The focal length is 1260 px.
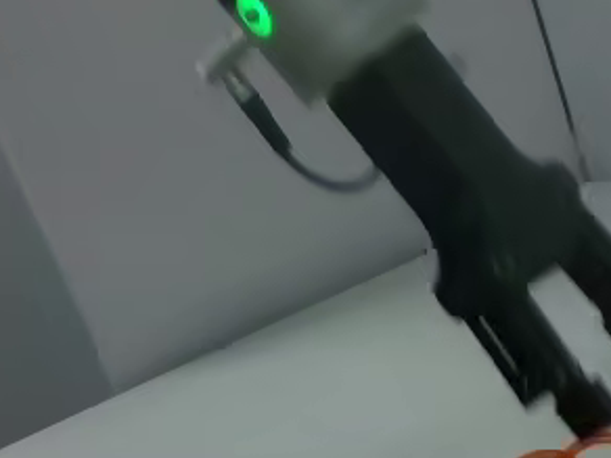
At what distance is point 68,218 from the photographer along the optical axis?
876 millimetres

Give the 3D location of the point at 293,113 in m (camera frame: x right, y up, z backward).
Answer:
(-0.008, 0.081, -0.906)

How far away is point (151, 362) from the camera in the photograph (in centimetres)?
90.8

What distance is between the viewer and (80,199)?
87.6 centimetres

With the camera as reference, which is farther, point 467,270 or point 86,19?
point 86,19

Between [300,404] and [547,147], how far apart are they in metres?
0.334

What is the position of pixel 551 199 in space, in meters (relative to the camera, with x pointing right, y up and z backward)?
(0.078, 0.009, -0.399)

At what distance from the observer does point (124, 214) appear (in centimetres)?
88.5

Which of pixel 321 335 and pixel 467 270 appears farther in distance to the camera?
pixel 321 335

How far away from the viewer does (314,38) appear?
39.6 cm

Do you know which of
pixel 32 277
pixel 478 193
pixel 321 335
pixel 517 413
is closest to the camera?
pixel 478 193

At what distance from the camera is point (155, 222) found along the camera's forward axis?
892mm

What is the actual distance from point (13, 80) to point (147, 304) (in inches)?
6.91

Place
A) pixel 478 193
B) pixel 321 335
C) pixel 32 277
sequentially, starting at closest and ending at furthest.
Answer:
1. pixel 478 193
2. pixel 321 335
3. pixel 32 277

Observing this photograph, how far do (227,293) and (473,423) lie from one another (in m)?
0.322

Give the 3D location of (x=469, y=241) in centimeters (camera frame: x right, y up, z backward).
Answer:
(5.2, -0.4, -39.7)

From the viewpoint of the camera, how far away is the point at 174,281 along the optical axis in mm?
903

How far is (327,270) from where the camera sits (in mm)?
933

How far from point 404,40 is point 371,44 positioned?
1.2 cm

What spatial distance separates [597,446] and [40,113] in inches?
18.30

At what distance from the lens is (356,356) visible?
2.589 ft

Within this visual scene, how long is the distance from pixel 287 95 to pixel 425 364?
25.8 centimetres

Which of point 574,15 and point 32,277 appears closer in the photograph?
point 574,15
